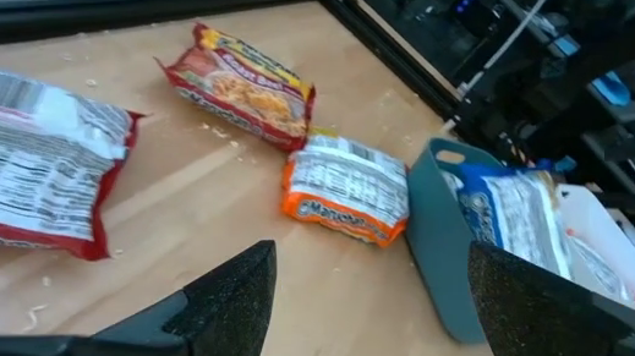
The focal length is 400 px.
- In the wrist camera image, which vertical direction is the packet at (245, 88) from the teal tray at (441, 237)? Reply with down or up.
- Up
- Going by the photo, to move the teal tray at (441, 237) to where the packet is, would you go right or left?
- Left
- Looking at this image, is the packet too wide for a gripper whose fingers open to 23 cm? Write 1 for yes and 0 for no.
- 0
